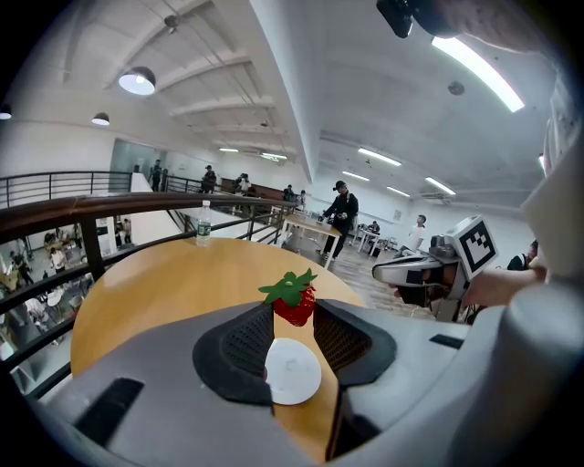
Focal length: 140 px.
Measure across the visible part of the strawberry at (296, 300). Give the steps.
True span: about 3.7 cm
Opposite edges: (283, 276), (307, 319)
Span in the image = sqrt((307 - 283)^2 + (319 - 276)^2) = 49 px
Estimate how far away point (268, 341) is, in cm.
8.3
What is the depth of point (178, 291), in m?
0.30
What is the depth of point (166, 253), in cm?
42.7
